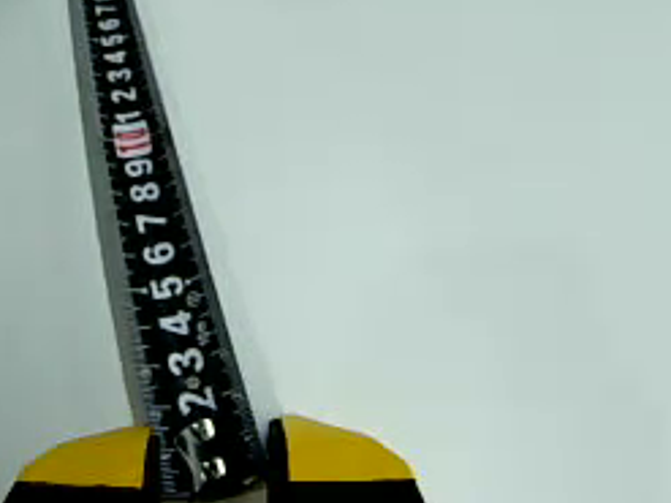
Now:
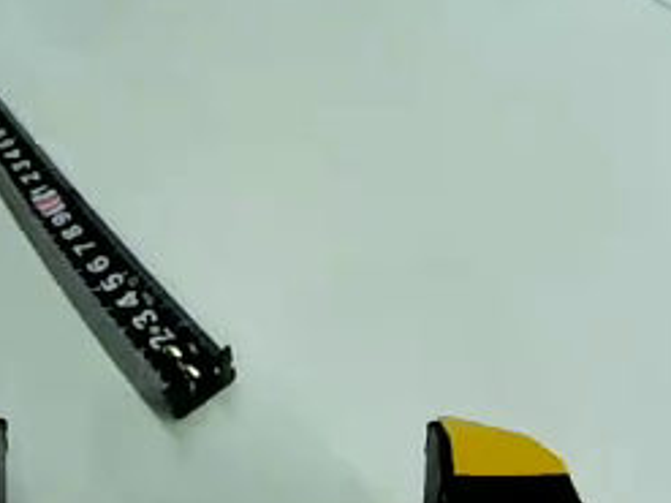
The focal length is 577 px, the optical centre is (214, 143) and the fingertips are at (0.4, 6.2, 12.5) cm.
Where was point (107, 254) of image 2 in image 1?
[175, 242]
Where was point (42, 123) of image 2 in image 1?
[166, 23]
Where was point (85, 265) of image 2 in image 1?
[142, 248]
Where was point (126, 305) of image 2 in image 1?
[170, 330]
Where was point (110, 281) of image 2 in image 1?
[164, 285]
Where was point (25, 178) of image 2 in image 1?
[118, 94]
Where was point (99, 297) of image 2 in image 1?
[138, 299]
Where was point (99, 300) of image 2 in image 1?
[136, 301]
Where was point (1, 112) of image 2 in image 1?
out of view
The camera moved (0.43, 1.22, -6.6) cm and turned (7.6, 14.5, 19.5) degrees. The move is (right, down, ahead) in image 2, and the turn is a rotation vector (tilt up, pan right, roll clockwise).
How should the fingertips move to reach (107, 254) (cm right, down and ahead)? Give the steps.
In image 1: (175, 242)
Lens distortion: small
Corrected for the turn = (175, 242) rotated by (-7.6, -14.5, -19.5) degrees = (74, 362)
Parallax in y = 362 − 254 = 108 px
Pixels from centre = 362 − 143 = 219 px
Depth = (focal length × move down − pixels from centre × move ahead) / parallax = (577 × 1.22 − 219 × (-6.6)) / 108 = (703.94 − (-1445.4)) / 108 = 2149.34 / 108 = 19.9 cm
Right of the camera = (x − centre x) × depth / focal length = (107 − 214) × 19.9 / 577 = -3.7 cm
Down from the camera = (y − centre y) × depth / focal length = (254 − 143) × 19.9 / 577 = 3.8 cm
From the fingertips = (right, down, depth) − fingertips = (-3.7, 3.8, 19.9) − (0.4, 6.2, 12.5) = (-4.1, -2.4, 7.4) cm
Between the fingers? no
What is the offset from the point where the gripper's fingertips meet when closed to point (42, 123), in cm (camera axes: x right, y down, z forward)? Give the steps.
In image 1: (166, 23)
Lens distortion: too large to triangulate
Depth ≈ 27.3 cm
Right of the camera ≈ -8.4 cm
Down from the camera ≈ -1.0 cm
From the fingertips = (right, down, depth) − fingertips = (-8.4, -1.0, 27.3) − (0.4, 6.2, 12.5) = (-8.8, -7.2, 14.8) cm
Between the fingers? no
